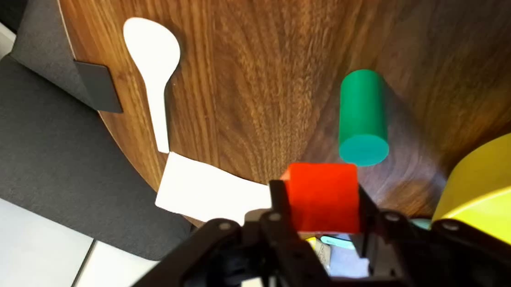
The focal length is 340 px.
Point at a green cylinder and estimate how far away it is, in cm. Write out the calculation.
Pixel: (362, 124)
Endpoints: (339, 119), (384, 116)
Apparent span = √((384 − 339)² + (119 − 116)²) = 45 px
Real span ≈ 2.6 cm
Distance = focal length × real span ÷ apparent span = 340 × 2.6 ÷ 45 = 19.6 cm
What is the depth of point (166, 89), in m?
0.27
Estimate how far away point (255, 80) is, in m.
0.25
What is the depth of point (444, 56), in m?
0.21
